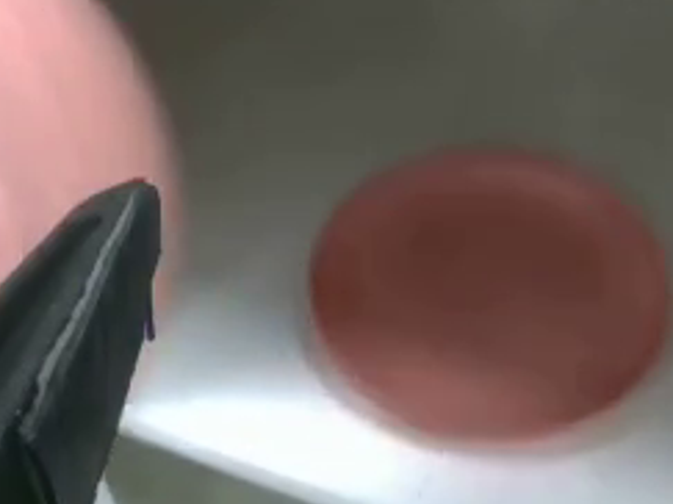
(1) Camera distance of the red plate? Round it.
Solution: ~43 cm
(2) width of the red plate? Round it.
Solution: ~17 cm
